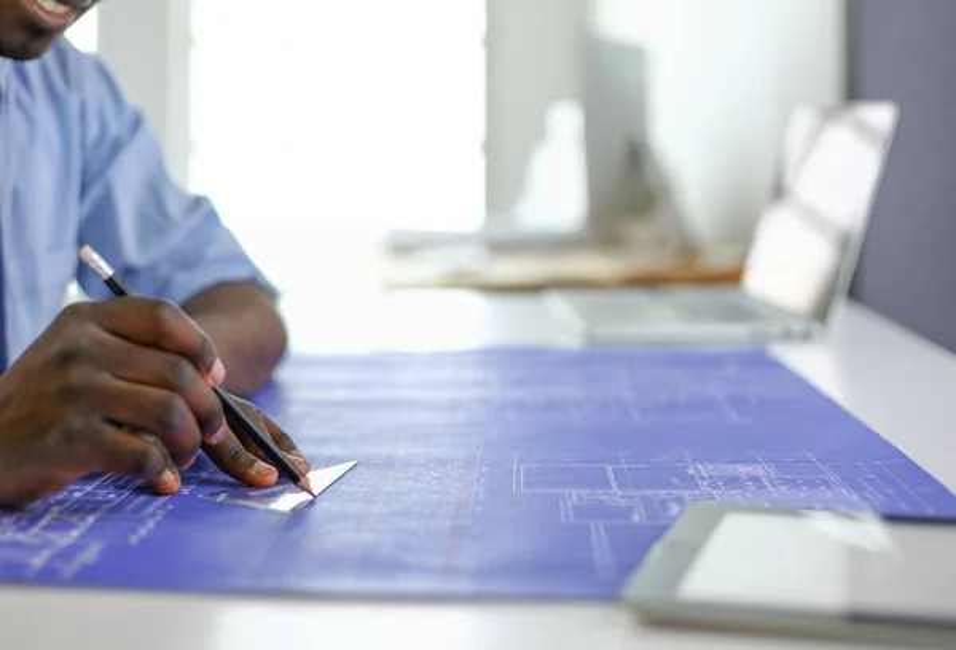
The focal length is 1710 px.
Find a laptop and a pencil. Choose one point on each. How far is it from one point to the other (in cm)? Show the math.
Laptop: at (778, 246), depth ≈ 165.7 cm
Pencil: at (217, 389), depth ≈ 88.6 cm
Gap across the image ≈ 44.1 cm
Depth gap = 165.7 - 88.6 = 77.1 cm
Distance = sqrt(gap across the image^2 + depth gap^2) = sqrt(44.1^2 + 77.1^2) = 88.8 cm
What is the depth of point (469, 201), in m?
2.280
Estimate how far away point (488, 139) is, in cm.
227.9
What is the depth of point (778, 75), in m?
2.209
